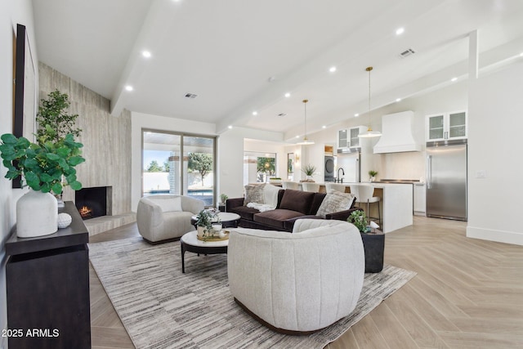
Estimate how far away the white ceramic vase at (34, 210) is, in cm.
121.9
